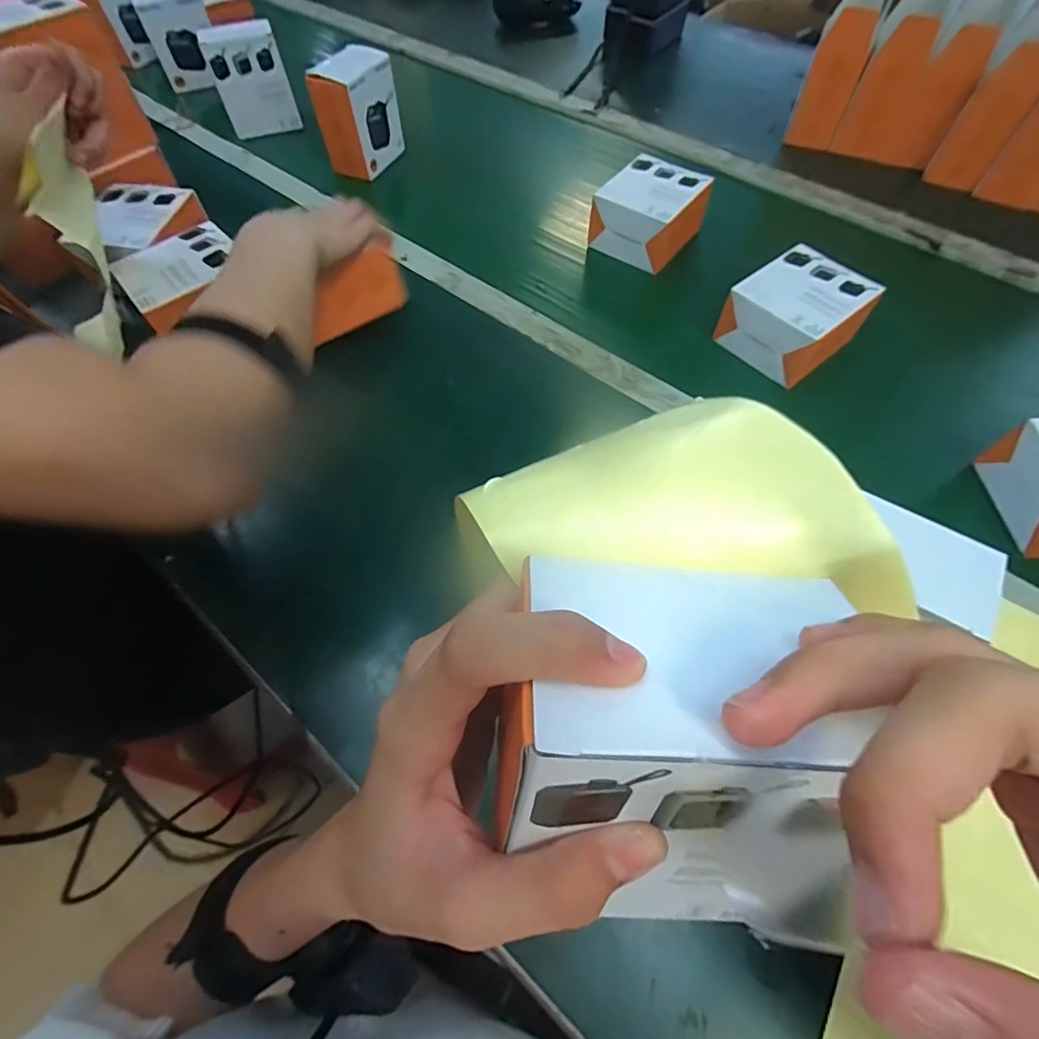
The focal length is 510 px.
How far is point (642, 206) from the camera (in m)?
0.595
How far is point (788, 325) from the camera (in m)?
0.499
